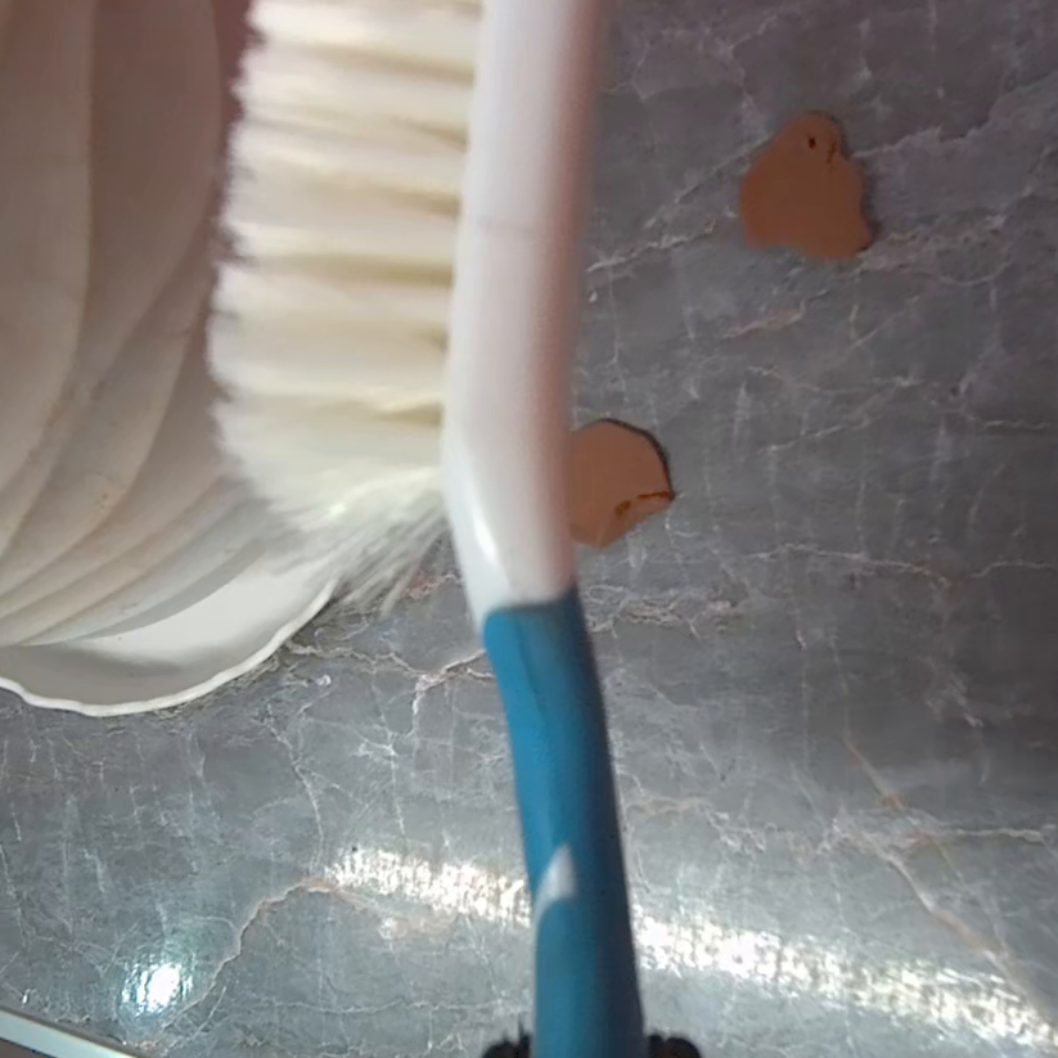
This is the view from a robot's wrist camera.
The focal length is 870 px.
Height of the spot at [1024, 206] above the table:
0 centimetres
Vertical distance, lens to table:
22 centimetres
